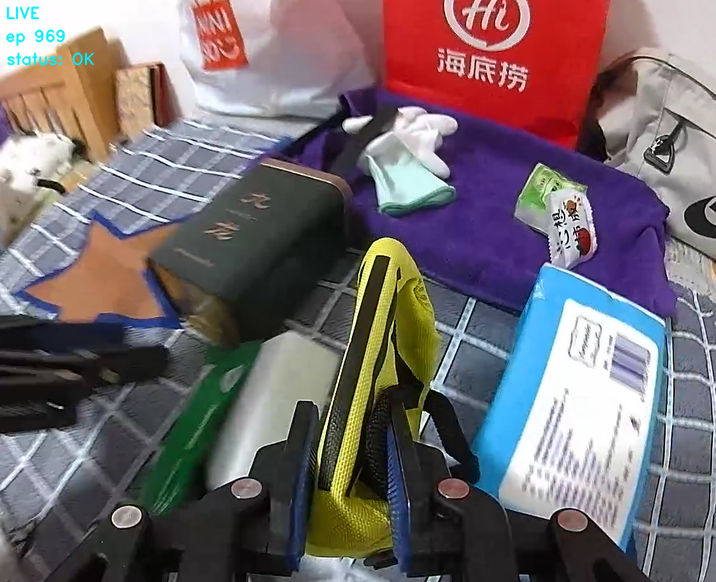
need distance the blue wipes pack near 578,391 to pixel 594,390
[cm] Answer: 0.9
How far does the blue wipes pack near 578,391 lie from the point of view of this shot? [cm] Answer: 15.7
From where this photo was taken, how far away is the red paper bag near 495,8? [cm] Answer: 28.5
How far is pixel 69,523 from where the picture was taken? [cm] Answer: 15.7
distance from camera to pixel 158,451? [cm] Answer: 19.3
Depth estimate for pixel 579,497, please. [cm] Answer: 12.6
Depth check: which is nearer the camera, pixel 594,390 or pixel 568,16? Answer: pixel 594,390
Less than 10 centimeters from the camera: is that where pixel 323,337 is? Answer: no
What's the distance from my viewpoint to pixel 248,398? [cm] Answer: 17.1
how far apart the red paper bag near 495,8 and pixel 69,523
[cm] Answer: 52.6
